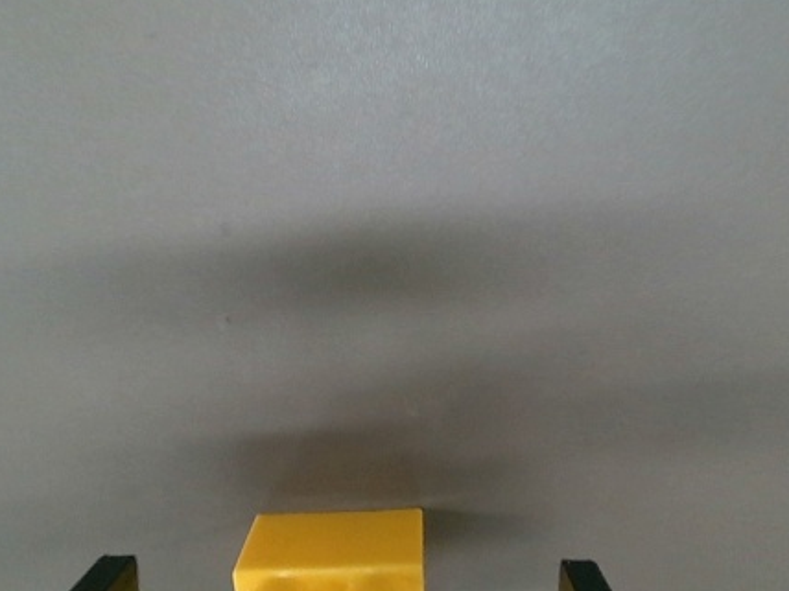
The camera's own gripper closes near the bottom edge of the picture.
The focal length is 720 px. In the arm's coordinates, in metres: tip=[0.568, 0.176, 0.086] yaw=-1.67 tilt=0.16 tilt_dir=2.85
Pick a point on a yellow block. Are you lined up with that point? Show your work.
Yellow block: at (323, 579)
Spot straight below the gripper: (375, 413)
Error right in the picture: about -0.016 m
Error up in the picture: about -0.044 m
Picture right, in the arm's axes = (cos(yaw), sin(yaw)) = (cos(-1.67), sin(-1.67)) = (-0.099, -0.995)
Picture up, in the arm's axes = (-sin(yaw), cos(yaw)) = (0.995, -0.099)
Move = error right * picture right + error up * picture up = -0.016 * (-0.099, -0.995) + (-0.044) * (0.995, -0.099) = (-0.042, 0.020) m
New position = tip + move = (0.568, 0.176) + (-0.042, 0.020) = (0.526, 0.196) m
Distance to move = sqrt((-0.042)^2 + 0.020^2) = 0.047 m
Lined up (within 0.02 m)? 0.047 >= 0.02, so no
